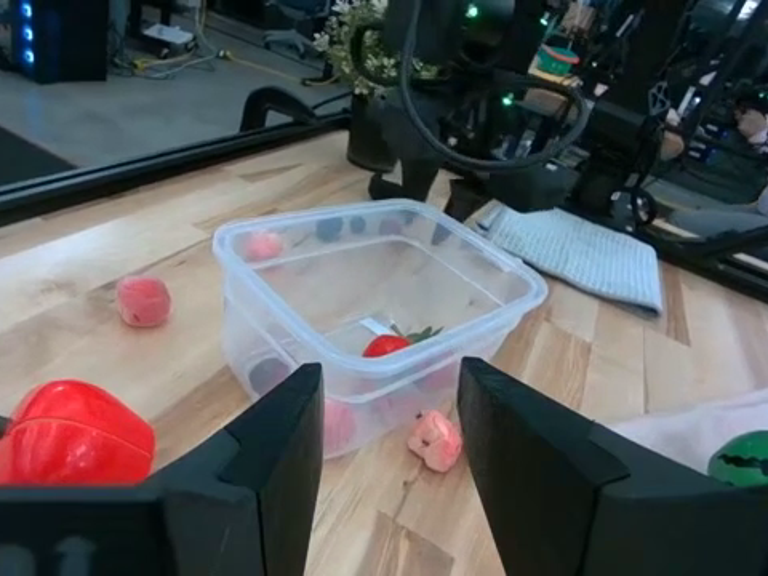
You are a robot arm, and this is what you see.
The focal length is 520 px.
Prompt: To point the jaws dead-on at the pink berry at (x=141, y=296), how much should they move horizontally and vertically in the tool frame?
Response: Move the gripper 128 mm left and 50 mm down.

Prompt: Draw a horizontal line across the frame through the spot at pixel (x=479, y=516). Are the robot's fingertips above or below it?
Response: In the frame, the robot's fingertips are above the spot at pixel (x=479, y=516).

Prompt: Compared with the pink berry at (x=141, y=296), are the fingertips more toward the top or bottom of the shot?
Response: The fingertips are closer to the bottom edge than the pink berry at (x=141, y=296).

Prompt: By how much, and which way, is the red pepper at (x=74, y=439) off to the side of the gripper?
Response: 106 mm left, roughly.

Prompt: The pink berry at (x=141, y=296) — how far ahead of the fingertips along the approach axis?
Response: Estimated 187 mm.

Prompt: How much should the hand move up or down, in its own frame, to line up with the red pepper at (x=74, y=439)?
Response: You'd move 57 mm down.

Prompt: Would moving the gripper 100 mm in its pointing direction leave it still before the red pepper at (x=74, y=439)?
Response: no

